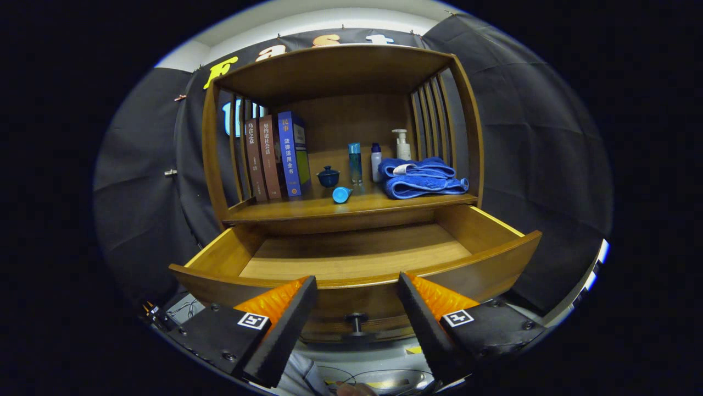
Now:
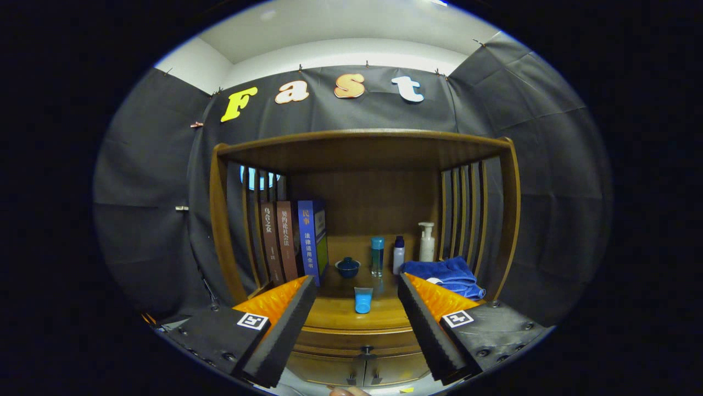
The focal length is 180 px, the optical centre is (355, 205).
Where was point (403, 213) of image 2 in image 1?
[378, 128]
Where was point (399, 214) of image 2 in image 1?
[374, 130]
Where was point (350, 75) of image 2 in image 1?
[326, 35]
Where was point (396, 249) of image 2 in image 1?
[374, 154]
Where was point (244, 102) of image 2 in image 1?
[225, 69]
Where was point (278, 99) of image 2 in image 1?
[257, 58]
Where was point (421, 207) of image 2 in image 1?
[394, 122]
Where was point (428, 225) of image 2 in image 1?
[401, 131]
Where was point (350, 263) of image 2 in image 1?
[329, 171]
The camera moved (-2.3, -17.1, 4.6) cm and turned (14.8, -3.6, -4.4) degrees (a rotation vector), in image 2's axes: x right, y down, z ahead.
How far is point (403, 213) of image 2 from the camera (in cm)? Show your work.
In image 1: (378, 128)
Lens distortion: too large to triangulate
Estimated depth ≈ 58.3 cm
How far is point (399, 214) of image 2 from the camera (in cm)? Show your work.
In image 1: (374, 130)
Lens distortion: too large to triangulate
Estimated depth ≈ 58.4 cm
